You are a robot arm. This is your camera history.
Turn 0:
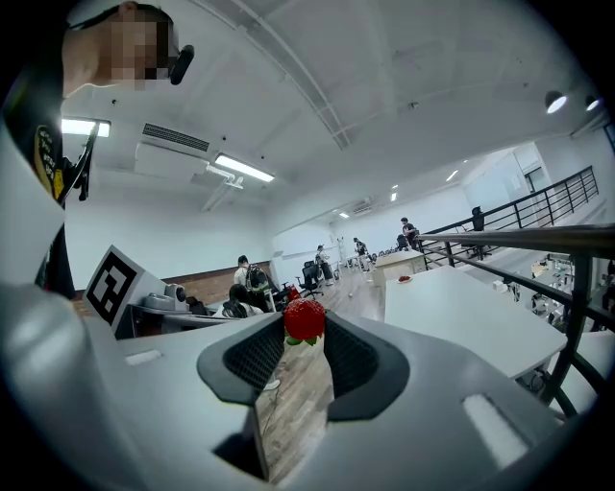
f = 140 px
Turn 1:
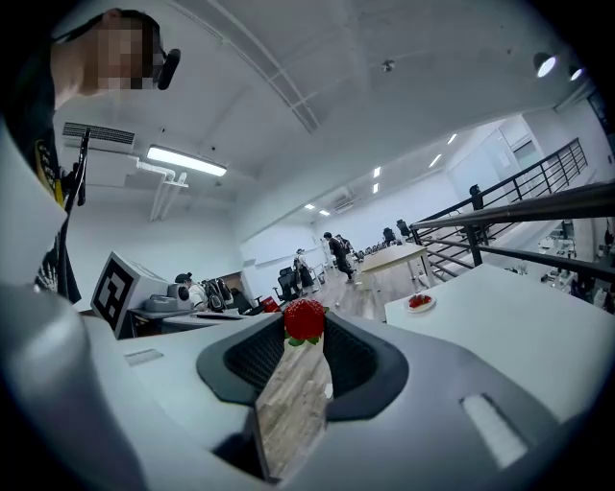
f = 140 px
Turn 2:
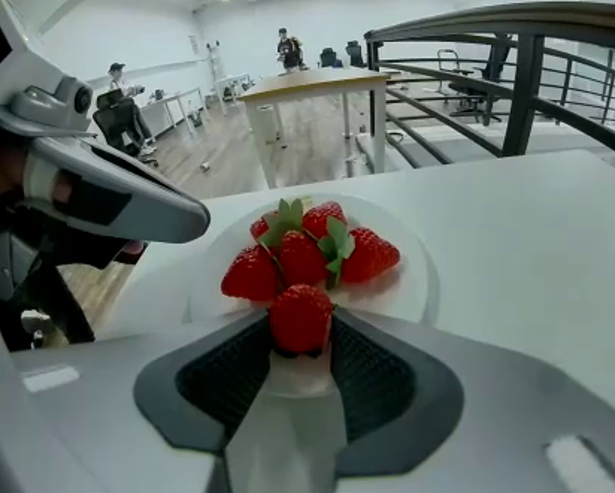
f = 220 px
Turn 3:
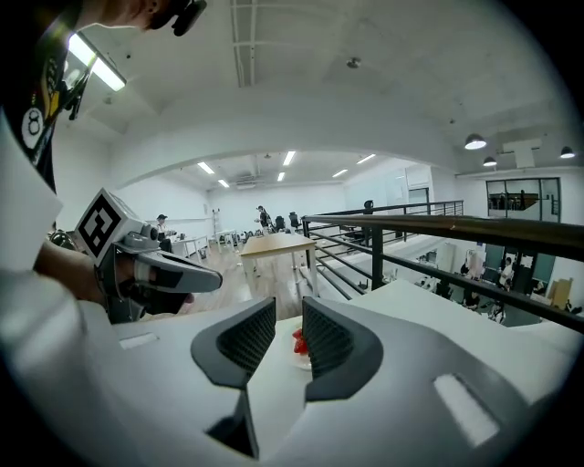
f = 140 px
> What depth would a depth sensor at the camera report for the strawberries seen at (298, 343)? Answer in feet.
0.9 feet
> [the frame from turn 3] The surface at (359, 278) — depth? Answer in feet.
7.5 feet
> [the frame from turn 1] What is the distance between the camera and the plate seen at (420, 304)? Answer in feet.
1.7 feet
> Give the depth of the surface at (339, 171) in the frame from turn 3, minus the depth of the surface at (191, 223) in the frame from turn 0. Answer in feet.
10.0 feet
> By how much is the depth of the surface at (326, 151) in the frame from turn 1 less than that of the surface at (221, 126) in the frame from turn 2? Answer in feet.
3.5 feet
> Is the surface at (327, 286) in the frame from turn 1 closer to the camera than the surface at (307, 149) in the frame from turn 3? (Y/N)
N
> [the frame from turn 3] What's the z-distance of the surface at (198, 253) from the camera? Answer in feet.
12.7 feet
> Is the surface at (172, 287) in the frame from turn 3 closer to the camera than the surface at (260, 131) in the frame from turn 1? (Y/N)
Y
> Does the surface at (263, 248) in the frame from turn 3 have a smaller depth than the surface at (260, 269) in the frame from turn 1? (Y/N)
Y
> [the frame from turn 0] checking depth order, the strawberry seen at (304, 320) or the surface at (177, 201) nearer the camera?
The strawberry seen at (304, 320)
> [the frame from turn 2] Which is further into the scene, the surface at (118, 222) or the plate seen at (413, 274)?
The plate seen at (413, 274)
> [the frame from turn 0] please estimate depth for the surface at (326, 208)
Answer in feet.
11.1 feet
